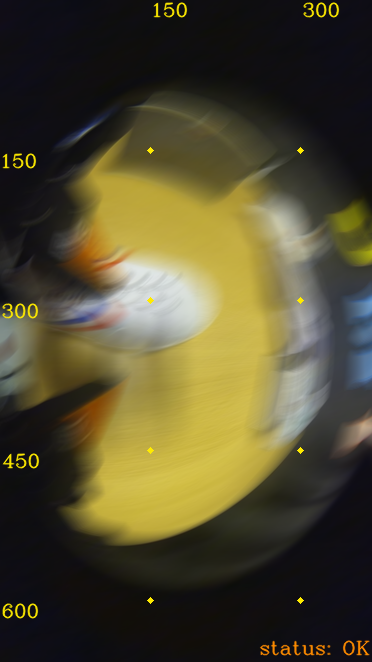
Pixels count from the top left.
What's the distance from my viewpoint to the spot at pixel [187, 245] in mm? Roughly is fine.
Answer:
It's about 236 millimetres away.
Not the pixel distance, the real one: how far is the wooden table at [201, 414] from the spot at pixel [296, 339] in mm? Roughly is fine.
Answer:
I'd say 290 millimetres.
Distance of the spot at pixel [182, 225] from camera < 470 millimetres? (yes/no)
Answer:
yes
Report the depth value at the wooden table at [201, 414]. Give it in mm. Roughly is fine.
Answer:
I'd say 207 millimetres.
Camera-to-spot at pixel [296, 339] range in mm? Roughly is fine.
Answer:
Depth: 287 millimetres.
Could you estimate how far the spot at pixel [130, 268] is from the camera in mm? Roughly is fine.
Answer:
141 millimetres from the camera.
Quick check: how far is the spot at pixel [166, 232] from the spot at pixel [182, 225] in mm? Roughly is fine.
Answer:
roughly 41 millimetres
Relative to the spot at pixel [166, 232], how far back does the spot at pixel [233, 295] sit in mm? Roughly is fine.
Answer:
The spot at pixel [233, 295] is farther by 41 millimetres.
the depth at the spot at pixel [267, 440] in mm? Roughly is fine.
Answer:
I'd say 281 millimetres.
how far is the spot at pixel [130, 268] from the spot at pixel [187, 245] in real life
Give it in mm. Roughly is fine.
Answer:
Somewhere around 140 millimetres.
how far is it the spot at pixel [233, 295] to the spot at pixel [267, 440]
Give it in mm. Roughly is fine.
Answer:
The distance is about 332 millimetres.
